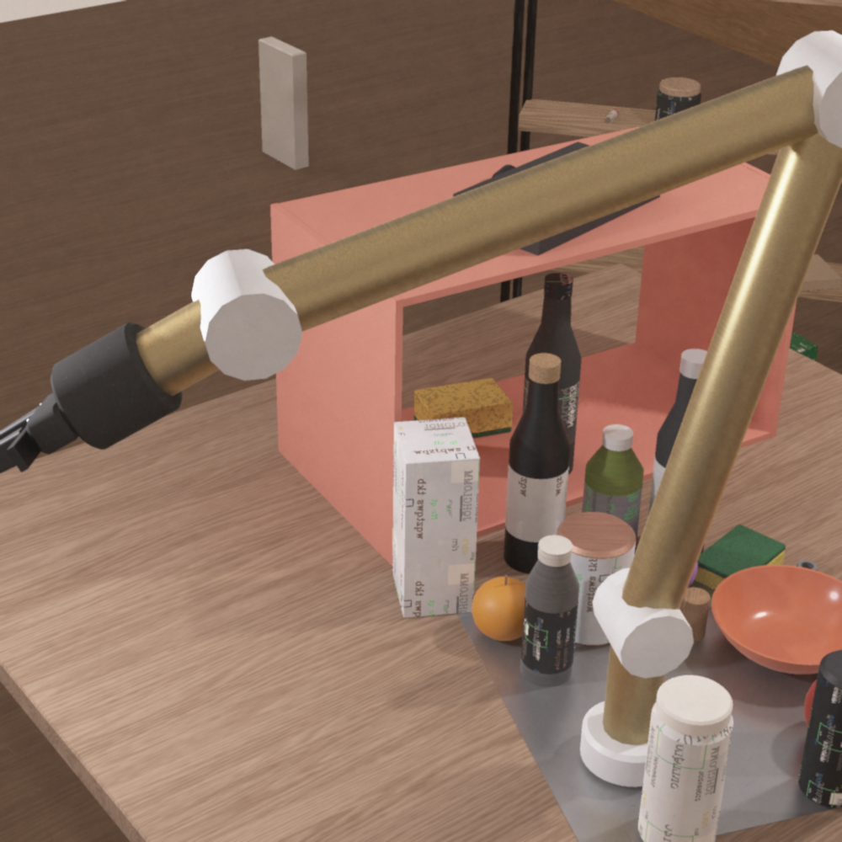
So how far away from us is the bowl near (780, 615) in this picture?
156 cm from the camera.

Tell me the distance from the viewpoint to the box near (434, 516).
About 150 cm.

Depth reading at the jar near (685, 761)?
Roughly 123 cm from the viewpoint.

